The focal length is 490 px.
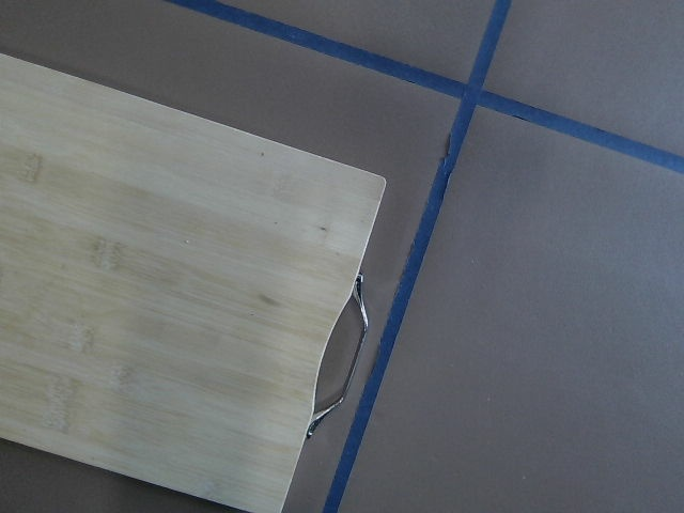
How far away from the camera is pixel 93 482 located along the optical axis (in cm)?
33.9

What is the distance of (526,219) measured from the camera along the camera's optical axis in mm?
337

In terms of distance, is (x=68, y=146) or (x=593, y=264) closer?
(x=68, y=146)

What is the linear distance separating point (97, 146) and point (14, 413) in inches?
7.30

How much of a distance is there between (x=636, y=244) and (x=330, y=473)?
0.265 metres

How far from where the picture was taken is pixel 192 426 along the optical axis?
13.01 inches

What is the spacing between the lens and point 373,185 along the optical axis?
1.065 feet

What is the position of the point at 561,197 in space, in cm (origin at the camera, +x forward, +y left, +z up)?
(33.6, -14.9, 3.9)

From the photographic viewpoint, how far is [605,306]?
342 mm

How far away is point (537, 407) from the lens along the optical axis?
346 mm

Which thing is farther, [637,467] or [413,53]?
[637,467]

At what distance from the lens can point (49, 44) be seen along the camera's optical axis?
1.059ft

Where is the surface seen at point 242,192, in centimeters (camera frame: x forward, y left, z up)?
(32.2, 6.6, 4.0)

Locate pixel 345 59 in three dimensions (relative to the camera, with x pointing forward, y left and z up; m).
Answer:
(0.328, -0.002, 0.130)

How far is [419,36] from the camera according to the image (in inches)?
12.90

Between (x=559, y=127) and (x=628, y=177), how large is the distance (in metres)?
0.059

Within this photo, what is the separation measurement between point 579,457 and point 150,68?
397 mm

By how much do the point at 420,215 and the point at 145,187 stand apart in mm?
181

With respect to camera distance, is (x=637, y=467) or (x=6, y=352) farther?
(x=637, y=467)

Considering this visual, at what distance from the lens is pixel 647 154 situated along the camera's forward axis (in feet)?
1.101

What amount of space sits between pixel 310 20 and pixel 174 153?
125 millimetres
